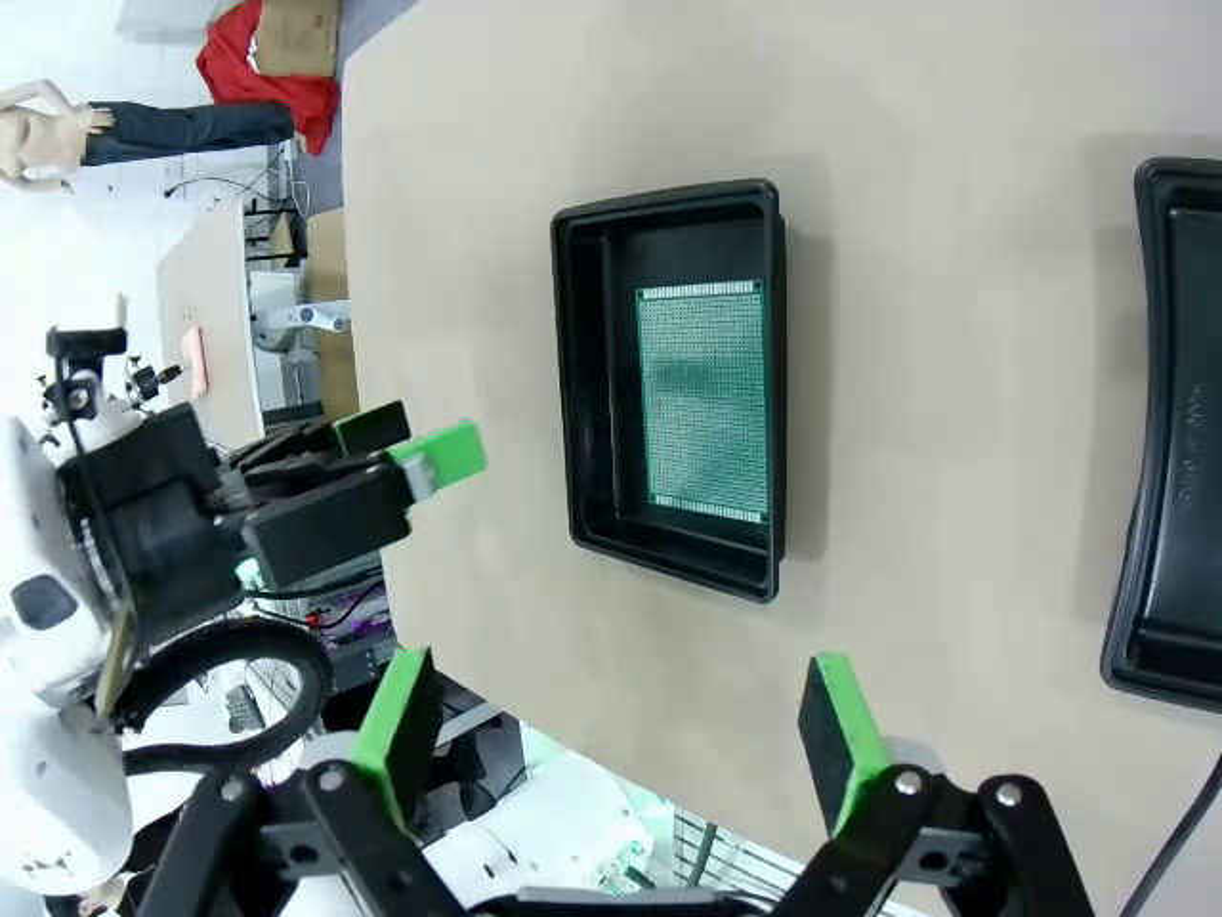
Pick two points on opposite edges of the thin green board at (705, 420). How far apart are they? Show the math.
True span ≈ 12.0 cm
Opposite edges: (699, 284), (710, 514)
Apparent span = √((710 - 699)² + (514 - 284)²) = 230 px
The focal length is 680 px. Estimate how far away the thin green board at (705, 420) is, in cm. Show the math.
Distance = focal length · true span / apparent span = 680 · 12.0 / 230 = 35.5 cm
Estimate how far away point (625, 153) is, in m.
0.344
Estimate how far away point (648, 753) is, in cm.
43.7
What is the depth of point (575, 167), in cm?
37.1
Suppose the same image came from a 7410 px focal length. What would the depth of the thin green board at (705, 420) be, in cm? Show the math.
Distance = focal length · true span / apparent span = 7410 · 12.0 / 230 = 386.6 cm
